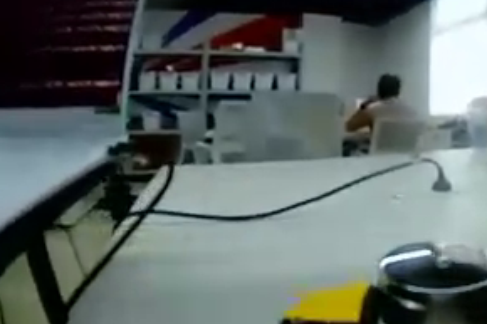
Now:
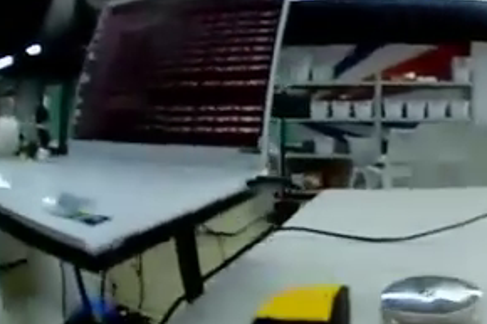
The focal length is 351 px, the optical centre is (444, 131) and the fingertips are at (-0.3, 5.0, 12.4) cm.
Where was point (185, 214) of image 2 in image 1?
[49, 195]
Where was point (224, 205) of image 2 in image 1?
[88, 183]
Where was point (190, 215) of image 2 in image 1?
[54, 197]
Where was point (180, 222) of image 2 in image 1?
[45, 209]
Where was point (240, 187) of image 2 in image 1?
[103, 157]
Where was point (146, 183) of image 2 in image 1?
[0, 161]
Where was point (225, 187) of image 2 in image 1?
[87, 158]
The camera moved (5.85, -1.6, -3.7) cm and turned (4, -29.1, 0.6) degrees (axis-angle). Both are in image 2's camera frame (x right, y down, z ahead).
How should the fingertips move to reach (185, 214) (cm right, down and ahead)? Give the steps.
Same point in image 1: (49, 195)
Lens distortion: too large to triangulate
Estimated depth: about 17.4 cm
Right of the camera: about -16.5 cm
Down from the camera: about 5.3 cm
From the fingertips = (right, down, depth) - fingertips = (-16.5, 5.3, 17.4) - (-0.3, 5.0, 12.4) = (-16.2, 0.3, 5.0) cm
Is that point where the fingertips would close? no
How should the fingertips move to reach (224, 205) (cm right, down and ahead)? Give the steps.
Same point in image 1: (88, 183)
Lens distortion: too large to triangulate
Estimated depth: about 23.0 cm
Right of the camera: about -17.2 cm
Down from the camera: about 5.8 cm
From the fingertips = (right, down, depth) - fingertips = (-17.2, 5.8, 23.0) - (-0.3, 5.0, 12.4) = (-16.9, 0.8, 10.6) cm
Is that point where the fingertips would close? no
